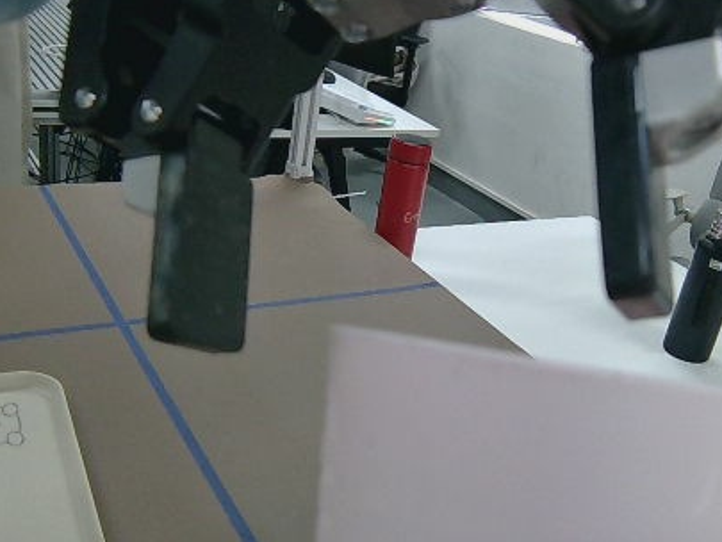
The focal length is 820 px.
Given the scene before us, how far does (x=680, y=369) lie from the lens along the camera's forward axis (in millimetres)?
1163

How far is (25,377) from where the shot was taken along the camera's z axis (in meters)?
0.741

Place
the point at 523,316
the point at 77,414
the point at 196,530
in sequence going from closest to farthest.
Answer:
the point at 196,530
the point at 77,414
the point at 523,316

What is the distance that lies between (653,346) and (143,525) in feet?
2.799

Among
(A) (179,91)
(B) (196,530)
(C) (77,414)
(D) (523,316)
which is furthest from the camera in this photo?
(D) (523,316)

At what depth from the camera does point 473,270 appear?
136.3 cm

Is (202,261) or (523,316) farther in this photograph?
(523,316)

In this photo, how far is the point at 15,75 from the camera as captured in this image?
162.1 cm

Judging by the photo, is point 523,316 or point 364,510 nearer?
point 364,510

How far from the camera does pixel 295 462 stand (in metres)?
0.695

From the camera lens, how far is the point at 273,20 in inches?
7.91

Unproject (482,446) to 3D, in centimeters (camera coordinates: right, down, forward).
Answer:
(2.2, 3.1, 14.5)

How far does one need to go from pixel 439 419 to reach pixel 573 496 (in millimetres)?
27

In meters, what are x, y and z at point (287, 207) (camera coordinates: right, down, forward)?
(-0.108, -0.094, 1.237)

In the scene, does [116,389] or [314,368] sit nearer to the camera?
[116,389]

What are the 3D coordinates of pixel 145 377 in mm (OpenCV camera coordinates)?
(-200, 99, 782)

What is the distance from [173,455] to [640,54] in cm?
60.1

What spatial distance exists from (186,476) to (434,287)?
18.84 inches

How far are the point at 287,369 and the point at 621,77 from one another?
27.48 inches

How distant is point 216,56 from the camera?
198mm

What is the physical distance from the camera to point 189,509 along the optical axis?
2.068ft

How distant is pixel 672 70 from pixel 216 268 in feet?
0.394

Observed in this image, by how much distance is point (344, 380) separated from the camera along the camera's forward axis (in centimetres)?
16.3
